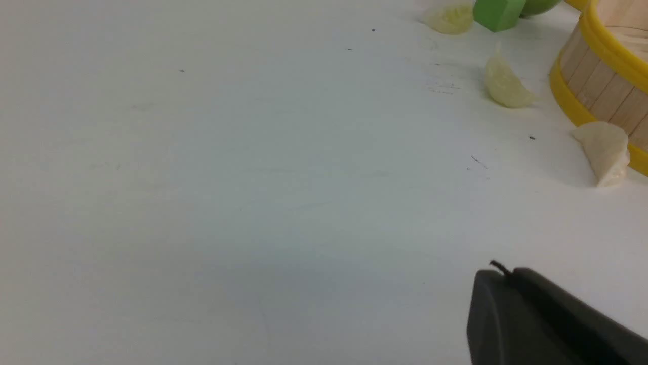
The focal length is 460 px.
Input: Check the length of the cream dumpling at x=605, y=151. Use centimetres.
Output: about 4.9 cm
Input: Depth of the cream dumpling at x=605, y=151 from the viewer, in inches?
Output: about 13.0 in
